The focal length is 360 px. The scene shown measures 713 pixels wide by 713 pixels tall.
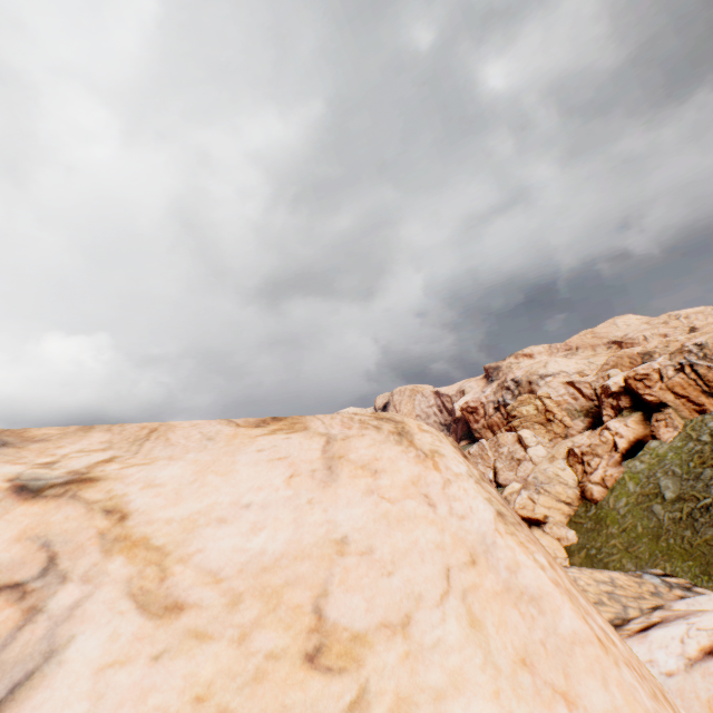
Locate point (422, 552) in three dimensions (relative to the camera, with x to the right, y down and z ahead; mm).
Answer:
(795, 2344, 4273)

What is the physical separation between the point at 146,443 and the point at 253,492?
173 cm

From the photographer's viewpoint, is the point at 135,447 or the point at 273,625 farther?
the point at 135,447

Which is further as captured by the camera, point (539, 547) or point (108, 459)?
point (539, 547)

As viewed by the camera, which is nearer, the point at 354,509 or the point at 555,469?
the point at 354,509

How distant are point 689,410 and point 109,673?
140ft

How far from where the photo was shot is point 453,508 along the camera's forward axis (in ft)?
16.8

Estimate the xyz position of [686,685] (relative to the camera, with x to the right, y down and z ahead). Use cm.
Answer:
(480, 479, 518)

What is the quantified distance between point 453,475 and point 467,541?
1361mm

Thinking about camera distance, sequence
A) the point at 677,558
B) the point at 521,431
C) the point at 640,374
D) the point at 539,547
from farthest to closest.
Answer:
the point at 521,431
the point at 640,374
the point at 677,558
the point at 539,547

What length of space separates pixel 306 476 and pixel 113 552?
2277 millimetres

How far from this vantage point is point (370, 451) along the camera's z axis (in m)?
5.91

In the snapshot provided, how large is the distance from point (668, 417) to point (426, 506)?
126ft

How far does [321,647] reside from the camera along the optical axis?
3.15m

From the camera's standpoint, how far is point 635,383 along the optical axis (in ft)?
116

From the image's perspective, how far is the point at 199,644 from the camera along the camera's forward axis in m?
3.00

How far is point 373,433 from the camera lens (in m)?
6.44

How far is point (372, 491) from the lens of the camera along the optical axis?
503 centimetres

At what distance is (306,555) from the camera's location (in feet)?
12.6

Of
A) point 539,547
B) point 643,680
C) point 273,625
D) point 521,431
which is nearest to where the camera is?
point 273,625

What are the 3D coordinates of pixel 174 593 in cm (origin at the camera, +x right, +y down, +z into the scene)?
(-168, 218, 328)

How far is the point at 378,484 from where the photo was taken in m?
5.21

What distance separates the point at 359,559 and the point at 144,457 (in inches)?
119
